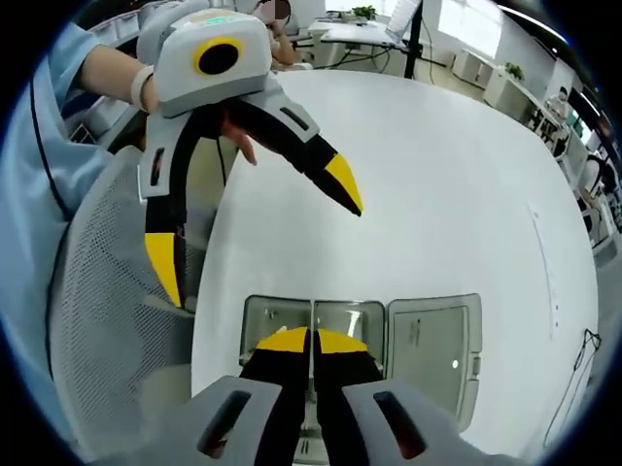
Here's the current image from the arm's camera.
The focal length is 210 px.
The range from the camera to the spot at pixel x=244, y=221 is 10 in.
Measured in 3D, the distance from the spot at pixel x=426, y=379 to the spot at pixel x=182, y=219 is 9 in.
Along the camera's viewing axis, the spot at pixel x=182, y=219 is 5 in out.
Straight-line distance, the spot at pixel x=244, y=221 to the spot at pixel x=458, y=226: 11 in.
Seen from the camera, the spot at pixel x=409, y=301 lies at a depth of 6 in.
